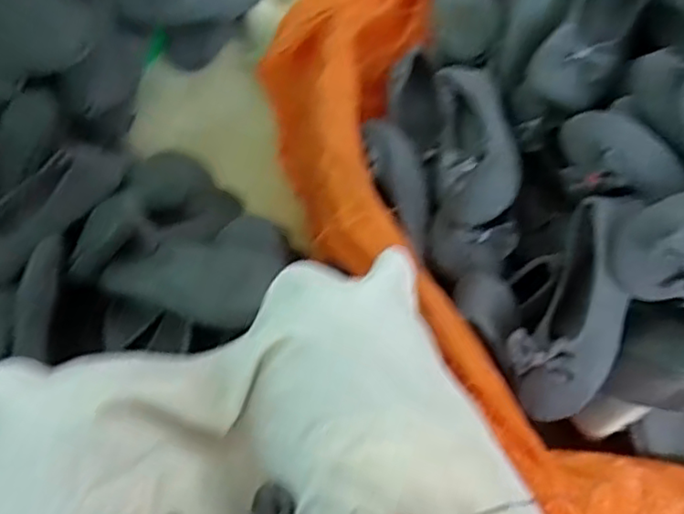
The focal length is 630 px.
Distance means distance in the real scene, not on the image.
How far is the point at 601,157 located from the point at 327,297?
357 mm

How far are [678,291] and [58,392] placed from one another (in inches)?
20.88

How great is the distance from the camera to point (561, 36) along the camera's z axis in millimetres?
721

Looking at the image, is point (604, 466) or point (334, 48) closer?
point (604, 466)

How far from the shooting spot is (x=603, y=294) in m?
0.597

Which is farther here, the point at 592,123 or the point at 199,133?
the point at 199,133

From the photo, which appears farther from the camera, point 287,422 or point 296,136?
point 296,136

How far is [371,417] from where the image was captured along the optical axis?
0.401m

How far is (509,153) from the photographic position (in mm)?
711

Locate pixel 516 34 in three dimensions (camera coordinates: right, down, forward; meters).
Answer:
(0.220, -0.281, 0.784)

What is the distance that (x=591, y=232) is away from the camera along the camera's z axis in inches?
24.14

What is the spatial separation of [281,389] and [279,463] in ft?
0.184

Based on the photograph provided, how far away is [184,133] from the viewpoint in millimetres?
1084

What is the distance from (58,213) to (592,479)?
680mm

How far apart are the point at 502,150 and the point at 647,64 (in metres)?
0.179

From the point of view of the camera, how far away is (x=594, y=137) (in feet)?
2.098

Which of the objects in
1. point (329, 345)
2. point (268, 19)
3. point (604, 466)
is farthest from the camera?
point (268, 19)

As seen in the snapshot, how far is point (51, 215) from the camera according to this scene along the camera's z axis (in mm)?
801

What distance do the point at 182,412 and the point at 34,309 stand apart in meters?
0.384

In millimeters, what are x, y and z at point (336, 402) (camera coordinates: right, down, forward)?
(-3, 94, 411)

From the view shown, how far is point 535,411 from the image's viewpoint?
63.9cm

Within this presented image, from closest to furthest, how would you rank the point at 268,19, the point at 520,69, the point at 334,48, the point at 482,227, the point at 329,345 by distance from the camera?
the point at 329,345
the point at 482,227
the point at 520,69
the point at 334,48
the point at 268,19

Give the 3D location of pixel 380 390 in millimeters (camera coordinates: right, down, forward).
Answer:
(25, 86, 406)
